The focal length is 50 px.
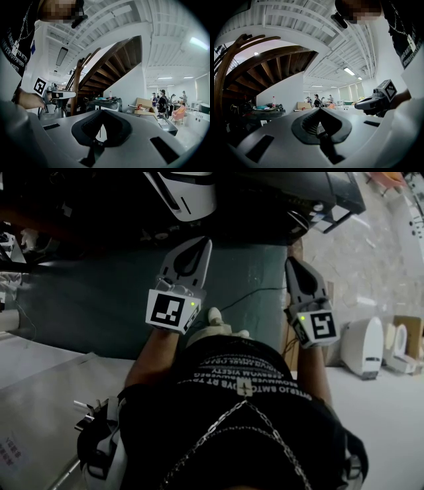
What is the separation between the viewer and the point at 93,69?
46.88 inches

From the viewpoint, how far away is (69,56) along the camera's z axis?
5.193 feet

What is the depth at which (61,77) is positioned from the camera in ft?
11.818

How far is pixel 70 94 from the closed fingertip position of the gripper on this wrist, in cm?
17.2

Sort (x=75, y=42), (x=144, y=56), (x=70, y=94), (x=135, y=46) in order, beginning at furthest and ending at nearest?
(x=144, y=56) > (x=135, y=46) > (x=75, y=42) > (x=70, y=94)

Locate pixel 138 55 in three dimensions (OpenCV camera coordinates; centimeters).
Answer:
(117.1, -100.5, 135.2)

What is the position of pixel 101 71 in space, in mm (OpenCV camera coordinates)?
(-80, -349, 1314)

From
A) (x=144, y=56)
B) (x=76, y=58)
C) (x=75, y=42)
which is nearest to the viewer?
(x=75, y=42)

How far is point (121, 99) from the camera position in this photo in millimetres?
1636

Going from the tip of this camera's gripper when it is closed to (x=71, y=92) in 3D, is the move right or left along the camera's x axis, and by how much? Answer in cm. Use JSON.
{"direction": "left", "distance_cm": 14.2}

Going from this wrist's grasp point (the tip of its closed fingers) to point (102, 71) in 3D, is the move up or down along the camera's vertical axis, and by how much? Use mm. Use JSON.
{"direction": "up", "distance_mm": 411}

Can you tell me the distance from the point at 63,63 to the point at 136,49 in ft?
10.147

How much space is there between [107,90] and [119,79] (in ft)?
2.299

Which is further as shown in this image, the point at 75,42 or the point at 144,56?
the point at 144,56

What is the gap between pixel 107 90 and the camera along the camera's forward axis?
229.9 cm

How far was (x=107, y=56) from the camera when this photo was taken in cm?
99.5

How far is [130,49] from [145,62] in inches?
34.80

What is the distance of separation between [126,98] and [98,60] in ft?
5.552

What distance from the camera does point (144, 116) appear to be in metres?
0.664

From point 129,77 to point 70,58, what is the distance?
2616 mm

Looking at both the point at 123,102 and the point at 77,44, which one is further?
the point at 123,102

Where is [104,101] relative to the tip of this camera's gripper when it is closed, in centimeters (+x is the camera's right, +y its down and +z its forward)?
(1.4, 29.3, 88.5)

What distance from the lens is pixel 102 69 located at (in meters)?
1.343

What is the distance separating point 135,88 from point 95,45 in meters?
1.938

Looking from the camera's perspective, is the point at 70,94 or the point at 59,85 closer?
the point at 70,94

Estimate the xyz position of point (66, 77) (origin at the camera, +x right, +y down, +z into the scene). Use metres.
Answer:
(-3.562, -0.688, 3.990)

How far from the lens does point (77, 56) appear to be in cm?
154.9
